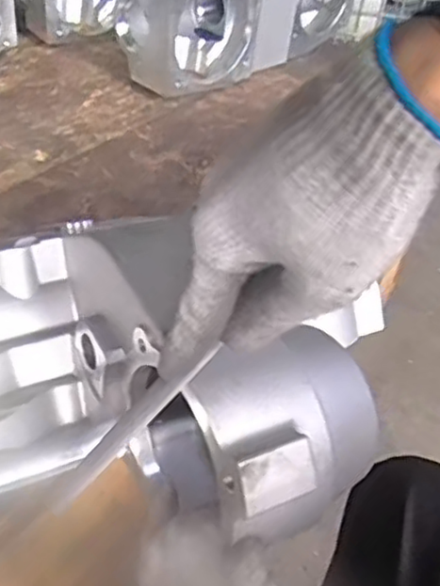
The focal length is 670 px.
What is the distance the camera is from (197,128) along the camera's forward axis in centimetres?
101.0

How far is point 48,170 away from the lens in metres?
0.893

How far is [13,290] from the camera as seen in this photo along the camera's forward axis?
0.454 meters

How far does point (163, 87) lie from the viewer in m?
1.063

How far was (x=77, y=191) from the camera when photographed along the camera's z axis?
0.863 meters

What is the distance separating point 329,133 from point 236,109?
0.848m

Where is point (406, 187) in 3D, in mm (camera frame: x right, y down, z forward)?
(65, -37, 251)

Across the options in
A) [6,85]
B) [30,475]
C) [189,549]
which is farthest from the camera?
[6,85]

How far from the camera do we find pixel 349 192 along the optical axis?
0.820 feet

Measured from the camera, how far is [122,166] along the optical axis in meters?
0.915

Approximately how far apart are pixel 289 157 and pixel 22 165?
0.712m

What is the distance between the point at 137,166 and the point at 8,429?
570mm

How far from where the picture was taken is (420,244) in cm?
162.0

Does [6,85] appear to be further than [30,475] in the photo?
Yes

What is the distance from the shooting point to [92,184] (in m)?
0.875

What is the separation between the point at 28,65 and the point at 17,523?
0.877m

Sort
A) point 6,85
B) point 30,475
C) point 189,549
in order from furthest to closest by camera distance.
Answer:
point 6,85
point 30,475
point 189,549

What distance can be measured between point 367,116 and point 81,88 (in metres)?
0.939

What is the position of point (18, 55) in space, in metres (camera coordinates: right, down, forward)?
(-0.357, -0.415, 1.166)

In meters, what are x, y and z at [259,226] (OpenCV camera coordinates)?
(0.014, -0.025, 0.263)

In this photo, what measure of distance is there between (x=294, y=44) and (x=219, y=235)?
1.061m

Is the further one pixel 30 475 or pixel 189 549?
pixel 30 475
